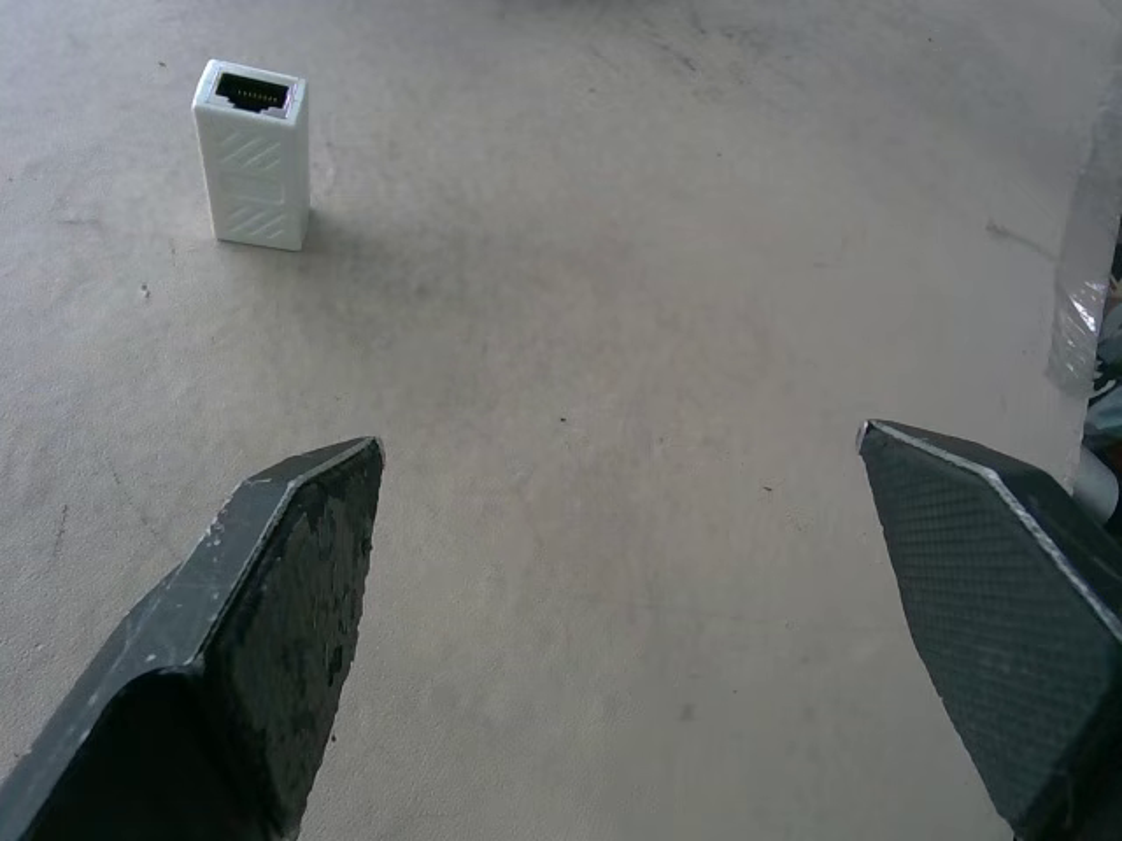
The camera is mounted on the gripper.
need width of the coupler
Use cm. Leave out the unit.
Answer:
2.2
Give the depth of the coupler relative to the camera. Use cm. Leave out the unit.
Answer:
14.9
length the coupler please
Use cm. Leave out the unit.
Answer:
4.0
